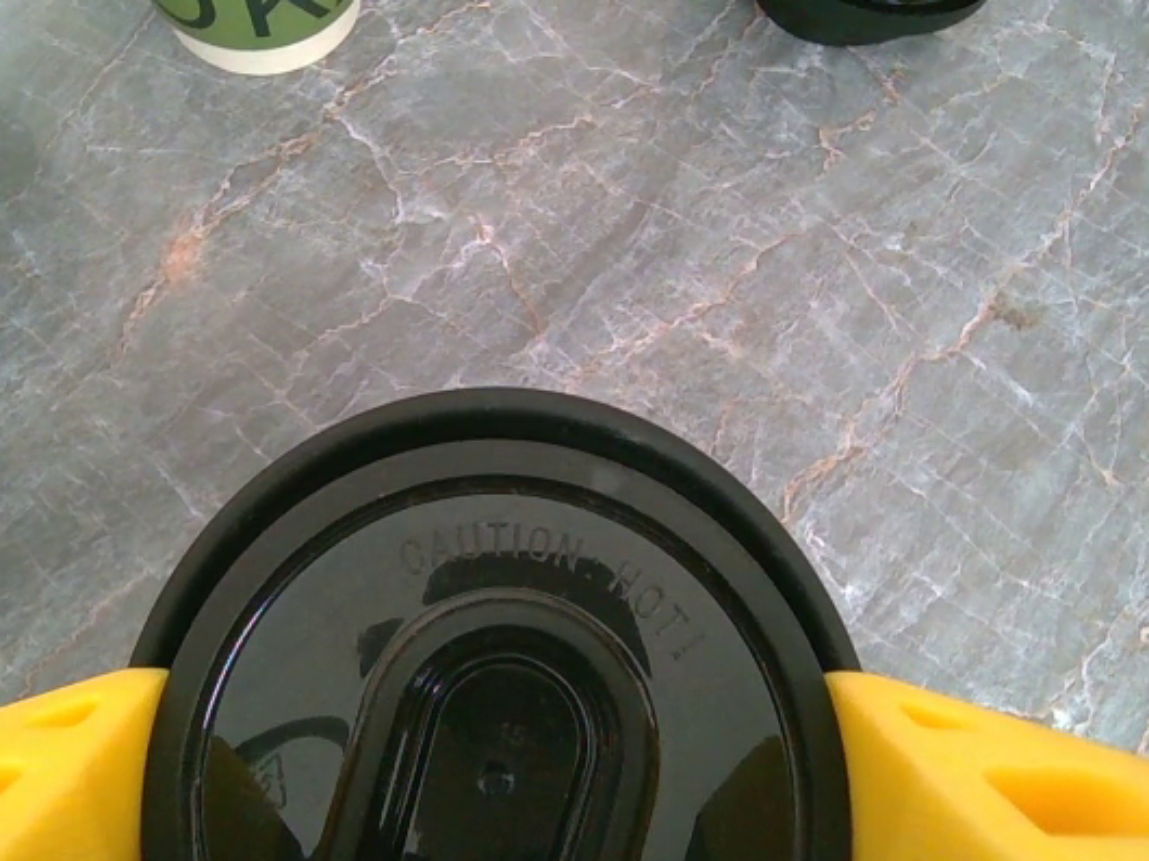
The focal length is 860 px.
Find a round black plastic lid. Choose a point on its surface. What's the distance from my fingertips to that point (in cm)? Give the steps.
Where the fingertips would meet: pixel (494, 716), depth ~ 9.4 cm
Round black plastic lid: pixel (497, 649), depth ~ 8.6 cm
Ahead = object depth - fingertip depth = 8.6 - 9.4 = -0.8 cm
Right of the fingertips ~ 0.0 cm
Down from the fingertips ~ -1.0 cm
Total distance = sqrt(ahead**2 + right**2 + down**2) = sqrt((-0.8)**2 + 0.0**2 + (-1.0)**2) = 1.3 cm
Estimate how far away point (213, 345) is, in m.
0.23
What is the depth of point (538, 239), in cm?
24.4
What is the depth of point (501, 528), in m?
0.09
